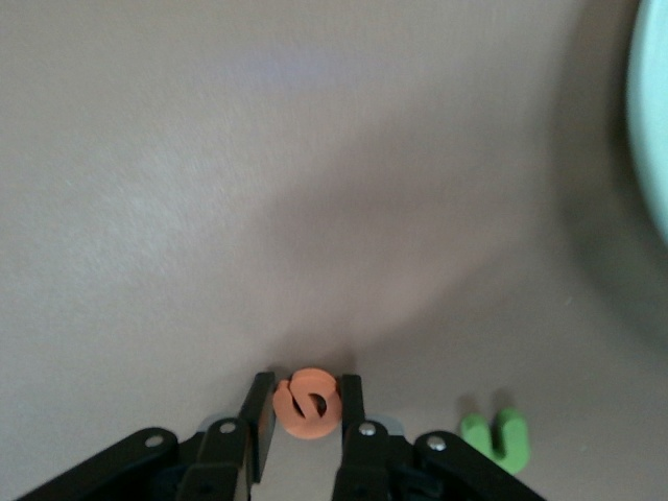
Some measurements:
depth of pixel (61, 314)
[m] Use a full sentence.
Measured from the camera, pixel (61, 314) is 0.161 metres away.
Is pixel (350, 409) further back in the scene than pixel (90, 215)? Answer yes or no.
no
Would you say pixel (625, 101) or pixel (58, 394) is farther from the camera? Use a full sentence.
Ranking pixel (625, 101) and pixel (58, 394) by depth, the farther comes out as pixel (58, 394).
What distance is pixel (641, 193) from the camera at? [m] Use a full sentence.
The scene depth at pixel (641, 193) is 0.146 metres.
